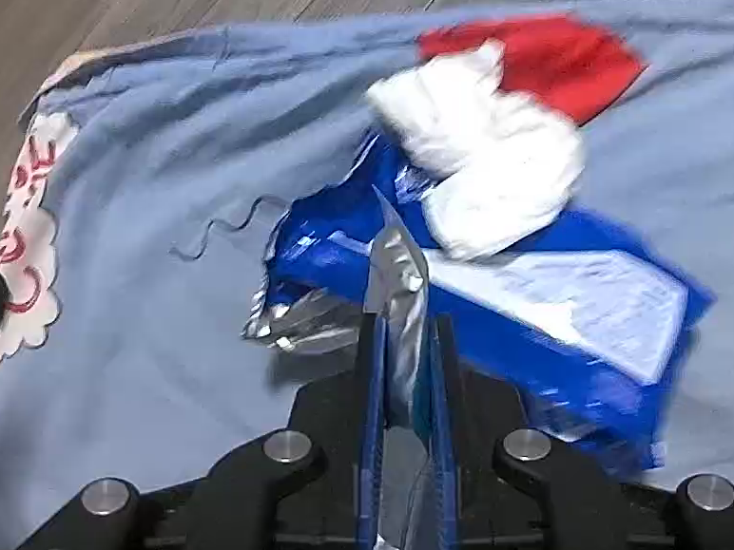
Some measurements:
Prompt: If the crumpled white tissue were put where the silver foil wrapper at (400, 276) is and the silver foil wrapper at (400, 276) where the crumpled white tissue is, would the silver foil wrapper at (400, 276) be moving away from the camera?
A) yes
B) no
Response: A)

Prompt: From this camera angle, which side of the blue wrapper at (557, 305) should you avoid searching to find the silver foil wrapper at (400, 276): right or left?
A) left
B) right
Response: B)

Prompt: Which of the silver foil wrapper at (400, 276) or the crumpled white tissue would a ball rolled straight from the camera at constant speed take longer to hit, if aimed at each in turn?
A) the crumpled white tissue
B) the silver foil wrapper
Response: A)

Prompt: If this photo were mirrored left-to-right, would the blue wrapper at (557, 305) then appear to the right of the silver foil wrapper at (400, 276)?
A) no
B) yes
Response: A)

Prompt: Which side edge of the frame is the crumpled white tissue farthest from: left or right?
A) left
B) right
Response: A)

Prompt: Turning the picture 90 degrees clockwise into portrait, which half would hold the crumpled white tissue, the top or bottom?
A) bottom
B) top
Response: A)

